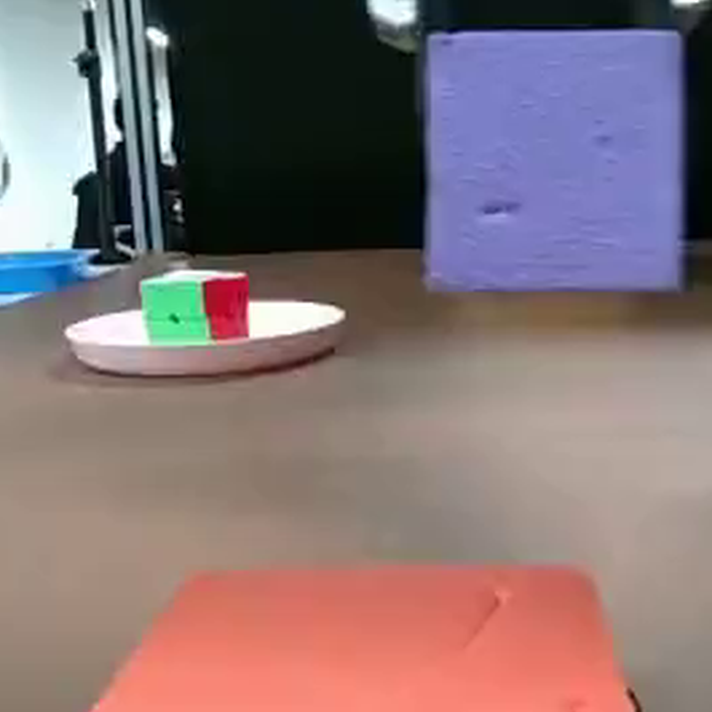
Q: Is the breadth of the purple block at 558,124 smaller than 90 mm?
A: yes
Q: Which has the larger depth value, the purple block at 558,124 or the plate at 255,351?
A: the plate
